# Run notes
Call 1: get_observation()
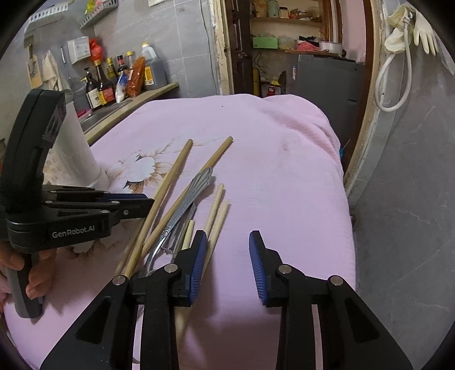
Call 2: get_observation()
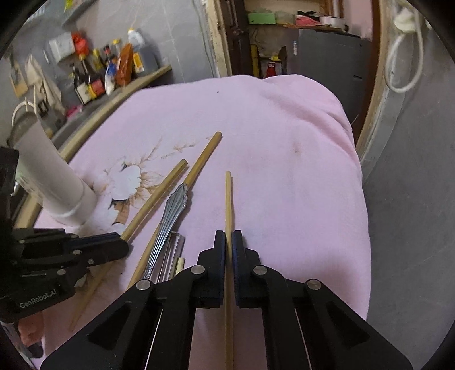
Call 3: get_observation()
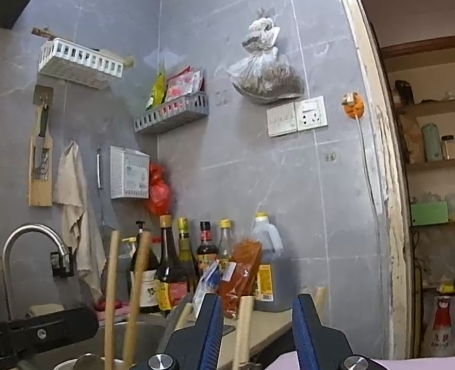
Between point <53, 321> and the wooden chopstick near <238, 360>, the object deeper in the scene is the wooden chopstick near <238, 360>.
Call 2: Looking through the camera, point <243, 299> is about 66 mm away.
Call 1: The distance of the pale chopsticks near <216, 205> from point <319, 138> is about 172 mm.
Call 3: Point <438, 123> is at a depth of 1712 mm.
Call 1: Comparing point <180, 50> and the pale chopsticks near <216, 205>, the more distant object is point <180, 50>.
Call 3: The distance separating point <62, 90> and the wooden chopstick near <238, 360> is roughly 931 mm.
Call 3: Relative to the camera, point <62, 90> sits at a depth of 834 mm.
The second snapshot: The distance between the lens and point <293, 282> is 70 mm.
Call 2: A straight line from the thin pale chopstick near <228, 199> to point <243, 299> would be 87 mm long.
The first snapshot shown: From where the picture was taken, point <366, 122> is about 592 mm away.
